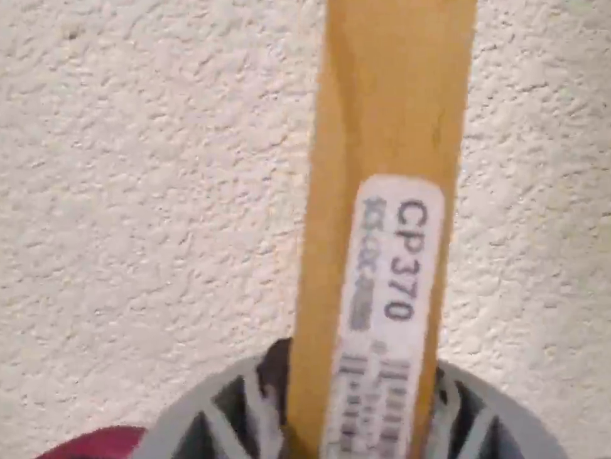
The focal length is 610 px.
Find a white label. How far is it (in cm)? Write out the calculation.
Location: (399, 214)
Edges: (334, 359), (420, 372)
Apparent size = √((420 - 334)² + (372 - 359)²) = 87 px
Actual size ≈ 1.2 cm
Distance from the camera = focal length × actual size / apparent size = 610 × 1.2 / 87 = 8.4 cm
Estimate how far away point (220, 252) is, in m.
0.182
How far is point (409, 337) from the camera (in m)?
0.080
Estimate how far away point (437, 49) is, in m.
0.078
